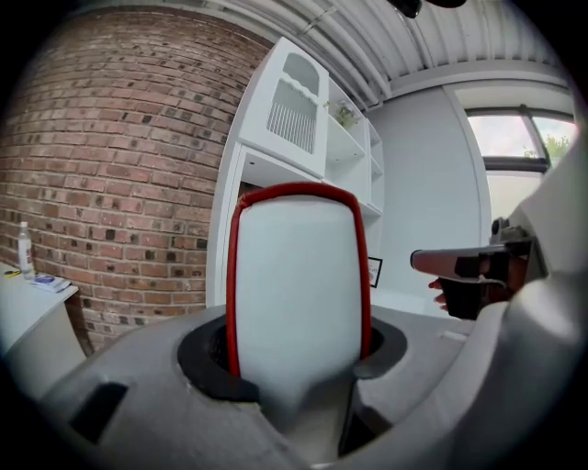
the spot at (198, 163) z-depth (centimetres)	47.2
the spot at (209, 207) ↔ the spot at (407, 279) distance (centimetres)	120.6
camera depth of the spot at (387, 199) (centimetres)	90.0
the spot at (209, 207) depth from viewpoint (centimetres)	52.0
the spot at (381, 132) to the spot at (270, 121) depth separation (centimetres)	82.0
